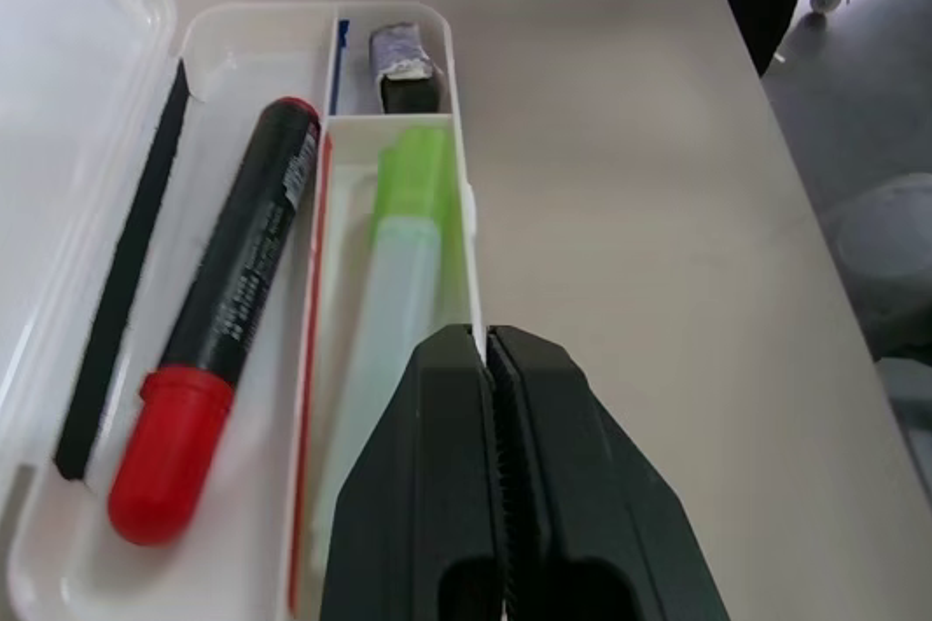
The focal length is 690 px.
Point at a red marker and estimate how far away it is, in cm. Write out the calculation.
Position in the image: (191, 389)
Edges: (182, 309), (253, 334)
Apparent size = √((253 - 182)² + (334 - 309)²) = 75 px
Real size ≈ 1.6 cm
Distance from the camera = focal length · real size / apparent size = 690 · 1.6 / 75 = 14.7 cm
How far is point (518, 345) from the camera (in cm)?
8.8
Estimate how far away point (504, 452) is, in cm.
7.6
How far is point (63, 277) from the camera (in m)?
0.16
